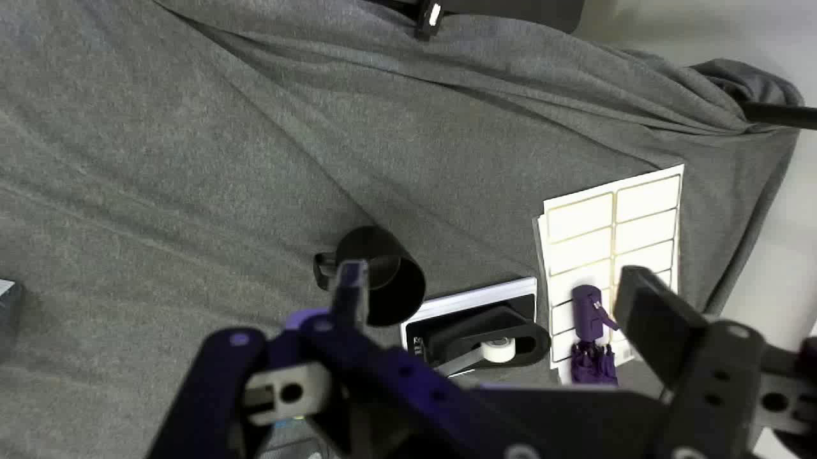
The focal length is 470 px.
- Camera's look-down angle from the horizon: 64°
